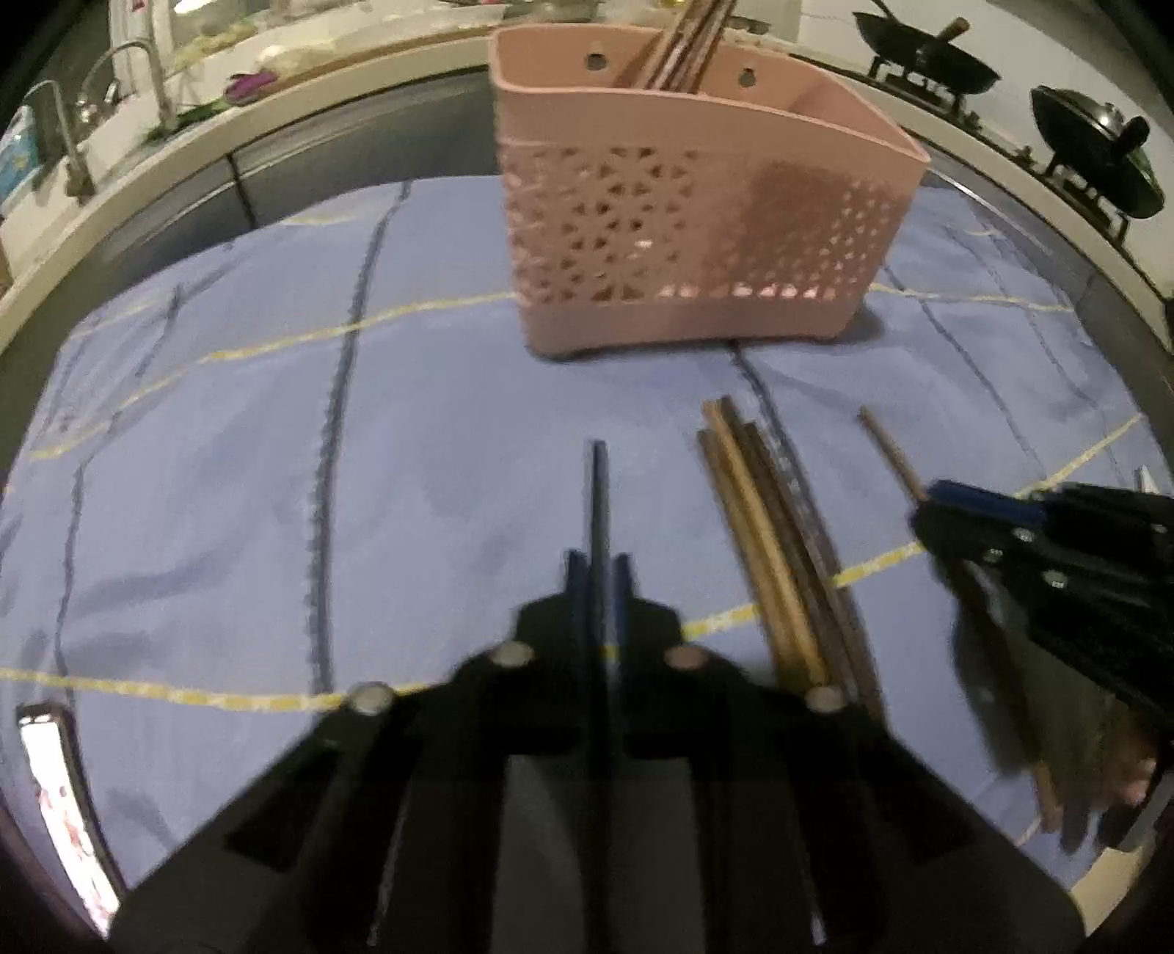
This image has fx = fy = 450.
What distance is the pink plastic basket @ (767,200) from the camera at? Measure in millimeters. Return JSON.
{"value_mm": 124}
